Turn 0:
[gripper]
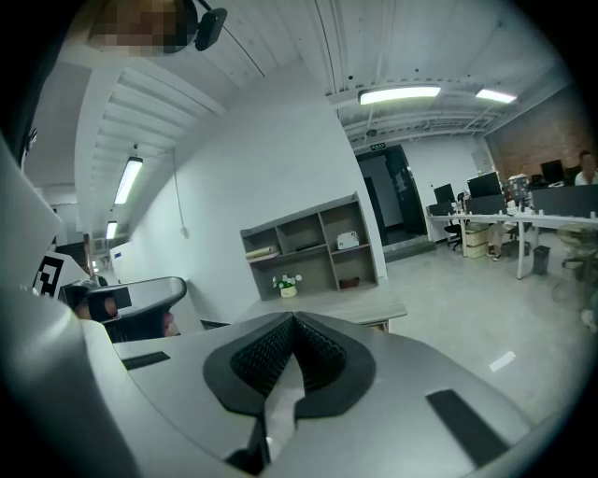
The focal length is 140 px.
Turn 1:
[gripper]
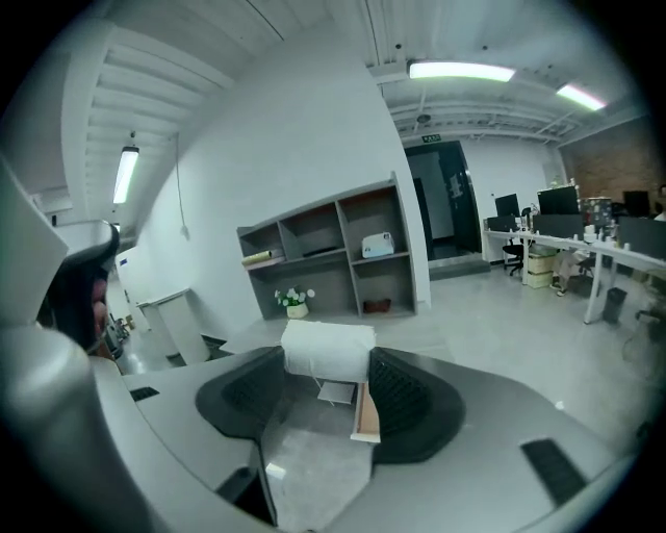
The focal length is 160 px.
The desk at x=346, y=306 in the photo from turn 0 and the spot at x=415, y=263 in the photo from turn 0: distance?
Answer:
Approximately 272.9 cm.
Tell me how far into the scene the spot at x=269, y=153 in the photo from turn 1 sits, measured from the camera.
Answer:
Maybe 79.4 cm.
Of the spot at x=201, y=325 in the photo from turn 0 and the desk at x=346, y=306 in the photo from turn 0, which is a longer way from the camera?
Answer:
It would be the spot at x=201, y=325 in the photo from turn 0.
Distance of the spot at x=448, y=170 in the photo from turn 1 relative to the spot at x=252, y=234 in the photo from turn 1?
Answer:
roughly 437.8 cm
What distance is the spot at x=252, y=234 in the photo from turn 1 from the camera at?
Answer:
88.0 cm or so.
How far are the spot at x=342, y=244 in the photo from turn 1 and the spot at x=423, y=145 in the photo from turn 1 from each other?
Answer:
Somewhere around 356.7 cm.
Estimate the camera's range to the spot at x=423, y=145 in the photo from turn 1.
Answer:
The camera is 257.9 cm from the spot at x=423, y=145 in the photo from turn 1.
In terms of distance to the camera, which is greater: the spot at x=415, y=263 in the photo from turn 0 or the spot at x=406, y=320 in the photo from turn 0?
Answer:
The spot at x=415, y=263 in the photo from turn 0 is more distant.
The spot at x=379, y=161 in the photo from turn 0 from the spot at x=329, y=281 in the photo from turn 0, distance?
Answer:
Around 417.6 cm, point to point.
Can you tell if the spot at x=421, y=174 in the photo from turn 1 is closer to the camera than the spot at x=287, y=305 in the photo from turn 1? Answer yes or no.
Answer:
No
